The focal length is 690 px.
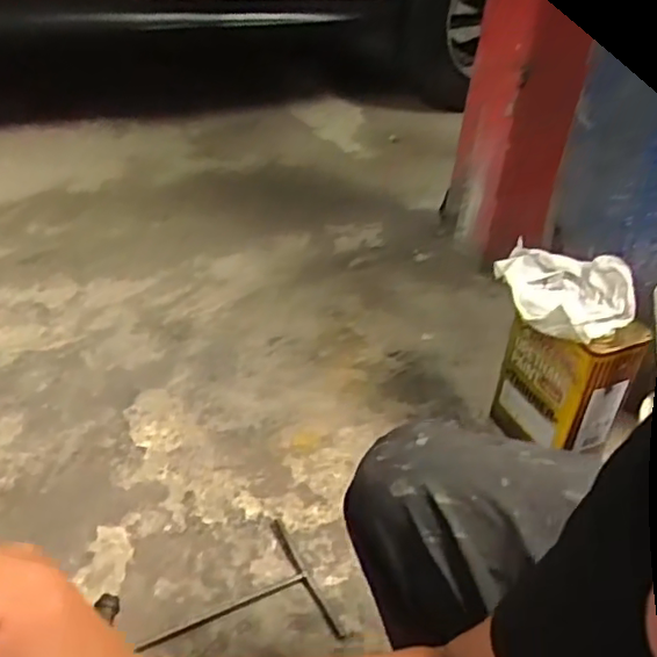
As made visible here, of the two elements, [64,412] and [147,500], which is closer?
[147,500]

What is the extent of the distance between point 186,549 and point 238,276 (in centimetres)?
63.8

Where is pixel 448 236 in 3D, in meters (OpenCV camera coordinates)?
(0.244, -0.187, 1.393)

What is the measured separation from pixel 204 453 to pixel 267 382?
165 mm

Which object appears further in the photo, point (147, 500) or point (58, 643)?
point (147, 500)

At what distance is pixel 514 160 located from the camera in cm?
111.0

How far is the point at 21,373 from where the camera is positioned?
44.76 inches

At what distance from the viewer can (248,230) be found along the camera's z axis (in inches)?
61.22

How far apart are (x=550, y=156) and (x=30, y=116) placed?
143.8 centimetres

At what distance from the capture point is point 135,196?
1.65 metres

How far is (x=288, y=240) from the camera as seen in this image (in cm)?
145.5

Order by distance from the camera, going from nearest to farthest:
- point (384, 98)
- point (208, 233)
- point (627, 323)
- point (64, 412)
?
1. point (627, 323)
2. point (64, 412)
3. point (208, 233)
4. point (384, 98)

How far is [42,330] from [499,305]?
0.83 metres

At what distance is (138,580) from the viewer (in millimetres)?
844

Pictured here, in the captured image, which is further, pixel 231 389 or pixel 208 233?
pixel 208 233

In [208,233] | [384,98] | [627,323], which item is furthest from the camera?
[384,98]

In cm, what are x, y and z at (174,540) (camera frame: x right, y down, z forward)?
(-19.9, 27.4, 88.8)

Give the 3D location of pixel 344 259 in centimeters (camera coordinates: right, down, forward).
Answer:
(3.3, -14.6, 145.3)

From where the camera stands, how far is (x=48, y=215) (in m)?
1.53

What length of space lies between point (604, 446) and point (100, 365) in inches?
31.12

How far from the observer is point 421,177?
1.60 metres

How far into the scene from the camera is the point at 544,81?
1026 mm
